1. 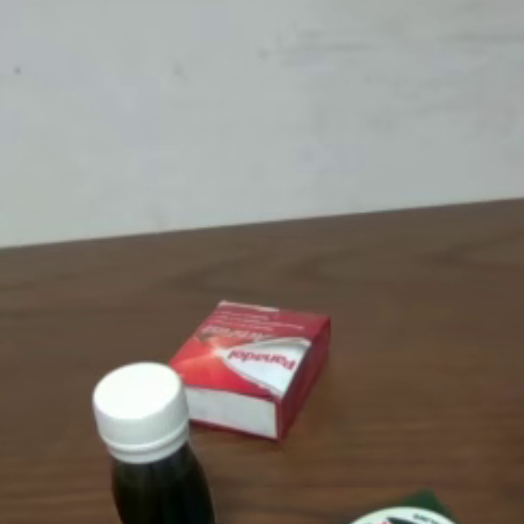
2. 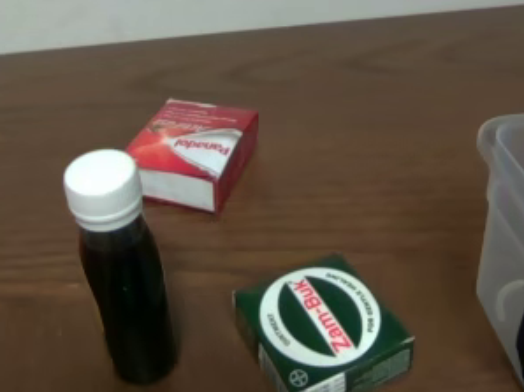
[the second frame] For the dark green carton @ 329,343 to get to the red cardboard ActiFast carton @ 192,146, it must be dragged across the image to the left.
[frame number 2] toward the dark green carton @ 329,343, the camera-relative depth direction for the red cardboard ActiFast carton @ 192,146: closer
